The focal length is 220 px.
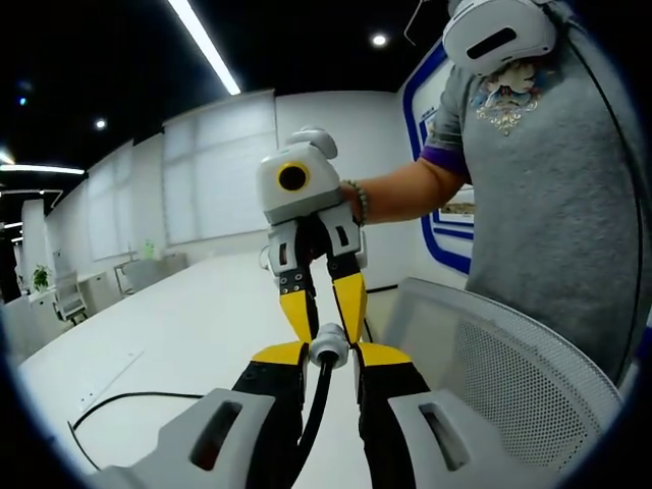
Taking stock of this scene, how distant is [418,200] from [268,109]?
2453 millimetres

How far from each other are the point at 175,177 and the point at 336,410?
2.91m

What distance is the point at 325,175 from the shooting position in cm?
18.5

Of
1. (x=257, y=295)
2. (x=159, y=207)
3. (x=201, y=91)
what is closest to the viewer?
(x=257, y=295)

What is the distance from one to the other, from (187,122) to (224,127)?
0.63m

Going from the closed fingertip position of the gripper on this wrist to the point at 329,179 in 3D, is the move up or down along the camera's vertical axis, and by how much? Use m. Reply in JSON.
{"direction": "up", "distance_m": 0.119}

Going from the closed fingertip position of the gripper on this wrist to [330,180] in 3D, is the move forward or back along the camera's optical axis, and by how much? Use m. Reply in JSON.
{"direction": "forward", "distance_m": 0.073}

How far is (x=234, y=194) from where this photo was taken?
2.18m

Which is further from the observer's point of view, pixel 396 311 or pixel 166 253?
pixel 166 253

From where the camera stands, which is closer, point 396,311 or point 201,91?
point 396,311

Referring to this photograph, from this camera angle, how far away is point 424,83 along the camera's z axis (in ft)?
4.88

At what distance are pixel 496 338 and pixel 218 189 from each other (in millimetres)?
2580

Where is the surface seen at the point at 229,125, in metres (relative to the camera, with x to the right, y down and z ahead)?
(-1.179, -1.438, 2.060)

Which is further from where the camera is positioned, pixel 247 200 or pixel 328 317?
pixel 247 200

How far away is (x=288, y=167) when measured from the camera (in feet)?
0.56

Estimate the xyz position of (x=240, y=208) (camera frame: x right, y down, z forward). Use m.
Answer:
(-0.975, -0.430, 2.210)

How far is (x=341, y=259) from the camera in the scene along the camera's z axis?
166 millimetres

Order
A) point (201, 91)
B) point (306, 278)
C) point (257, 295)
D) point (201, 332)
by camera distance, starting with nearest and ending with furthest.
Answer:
point (306, 278) → point (201, 332) → point (257, 295) → point (201, 91)

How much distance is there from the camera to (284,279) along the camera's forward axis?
6.49 inches

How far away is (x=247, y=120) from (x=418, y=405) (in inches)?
106.75

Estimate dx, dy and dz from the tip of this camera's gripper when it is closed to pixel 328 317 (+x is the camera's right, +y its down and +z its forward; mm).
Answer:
(-6, 126, 432)

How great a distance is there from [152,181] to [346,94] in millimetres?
2753

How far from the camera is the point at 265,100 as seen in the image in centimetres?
203.3

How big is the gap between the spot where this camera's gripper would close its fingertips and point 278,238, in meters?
0.12

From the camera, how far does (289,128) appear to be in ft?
6.90

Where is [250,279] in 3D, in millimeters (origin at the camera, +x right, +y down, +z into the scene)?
(-393, 160, 1012)

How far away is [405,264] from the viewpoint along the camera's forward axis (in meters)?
2.36
